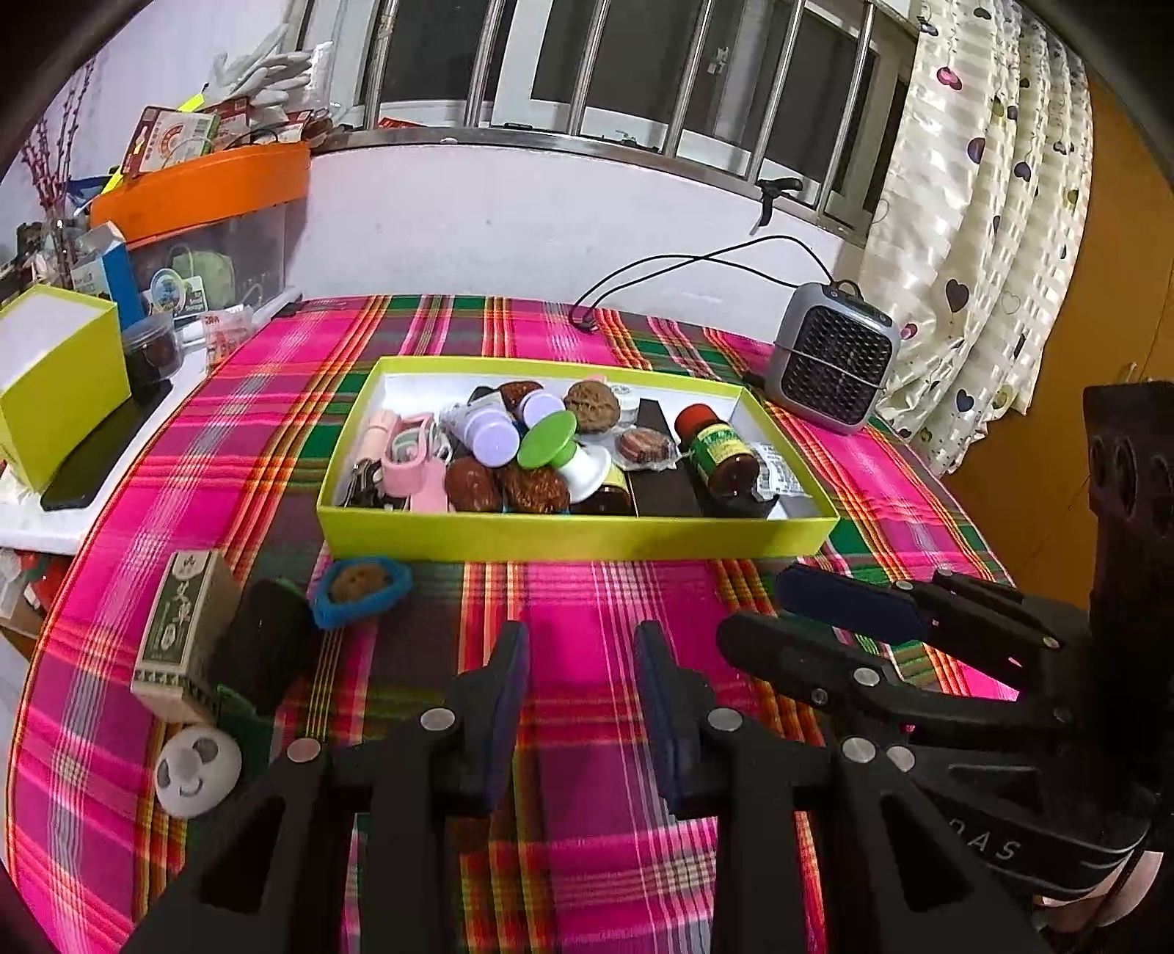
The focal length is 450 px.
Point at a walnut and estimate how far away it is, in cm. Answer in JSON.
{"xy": [360, 584], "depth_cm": 16.4}
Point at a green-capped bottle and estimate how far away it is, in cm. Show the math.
Pixel: (547, 441)
Endpoints: (529, 429), (604, 481)
Span in pixels = √((604 - 529)² + (481 - 429)²) = 91 px
Physical span ≈ 4.3 cm
Depth = focal length · physical span / span in pixels = 450 · 4.3 / 91 = 21.3 cm
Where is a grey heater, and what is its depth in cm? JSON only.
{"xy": [833, 368], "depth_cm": 35.5}
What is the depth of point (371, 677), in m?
0.16
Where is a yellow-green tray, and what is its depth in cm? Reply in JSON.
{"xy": [573, 540], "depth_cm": 20.9}
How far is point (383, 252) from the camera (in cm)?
51.0
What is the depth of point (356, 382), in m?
0.31
